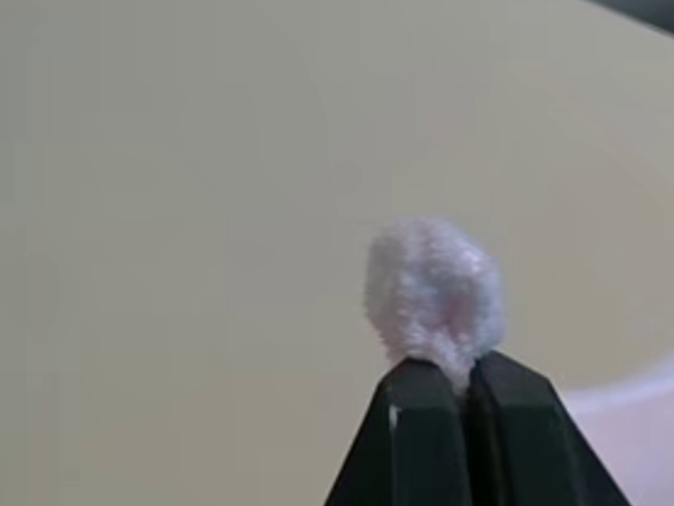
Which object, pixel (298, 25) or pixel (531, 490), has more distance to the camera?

pixel (298, 25)

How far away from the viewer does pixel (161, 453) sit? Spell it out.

fifteen inches

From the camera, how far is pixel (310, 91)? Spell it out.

twenty-five inches

